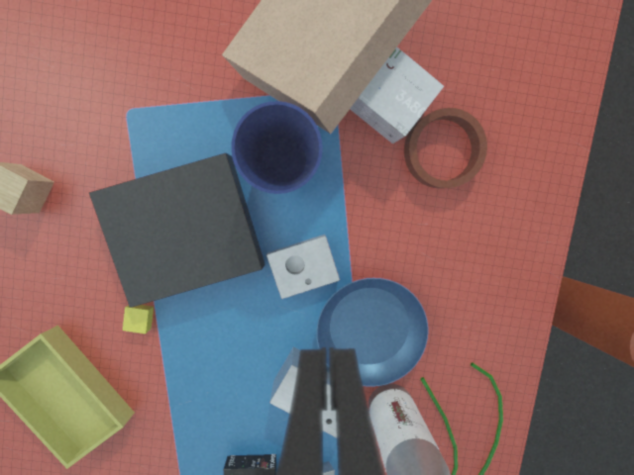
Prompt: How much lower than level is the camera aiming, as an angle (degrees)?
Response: ~84°

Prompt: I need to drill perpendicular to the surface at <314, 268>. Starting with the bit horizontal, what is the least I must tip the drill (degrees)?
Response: ~90°

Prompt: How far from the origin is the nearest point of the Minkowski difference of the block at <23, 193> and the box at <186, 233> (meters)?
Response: ~0.06 m

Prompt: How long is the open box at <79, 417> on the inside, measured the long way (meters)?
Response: ~0.14 m

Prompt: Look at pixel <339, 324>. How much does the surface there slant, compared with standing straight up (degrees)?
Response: ~90°

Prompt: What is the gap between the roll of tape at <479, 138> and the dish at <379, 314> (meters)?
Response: ~0.13 m

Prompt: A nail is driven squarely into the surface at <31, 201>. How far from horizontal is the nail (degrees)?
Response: ~0°

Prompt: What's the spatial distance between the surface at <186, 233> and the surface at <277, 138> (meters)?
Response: ~0.16 m

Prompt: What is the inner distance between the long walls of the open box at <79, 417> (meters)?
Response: ~0.08 m

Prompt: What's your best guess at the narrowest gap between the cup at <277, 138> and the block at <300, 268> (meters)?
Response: ~0.07 m

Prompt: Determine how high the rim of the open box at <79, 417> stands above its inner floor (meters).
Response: ~0.03 m

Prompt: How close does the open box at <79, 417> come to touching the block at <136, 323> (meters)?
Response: ~0.07 m

